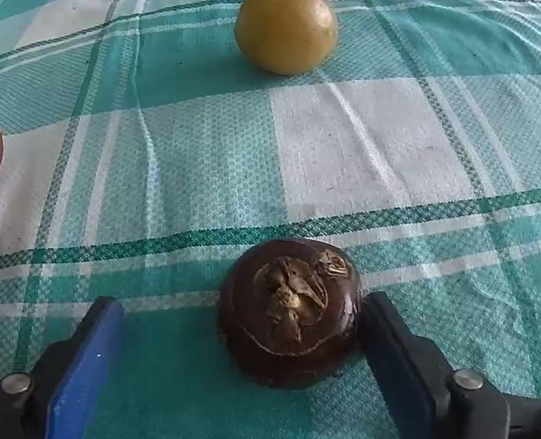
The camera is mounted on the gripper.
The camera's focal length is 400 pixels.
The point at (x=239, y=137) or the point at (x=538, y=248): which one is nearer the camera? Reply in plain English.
The point at (x=538, y=248) is closest.
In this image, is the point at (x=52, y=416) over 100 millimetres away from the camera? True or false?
False
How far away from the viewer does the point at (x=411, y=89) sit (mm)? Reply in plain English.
Around 179 millimetres.
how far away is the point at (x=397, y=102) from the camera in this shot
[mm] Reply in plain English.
The camera is 174 millimetres from the point at (x=397, y=102).
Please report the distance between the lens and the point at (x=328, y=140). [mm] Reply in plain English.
Approximately 163 millimetres.
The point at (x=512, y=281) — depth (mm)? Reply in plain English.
Approximately 124 millimetres.
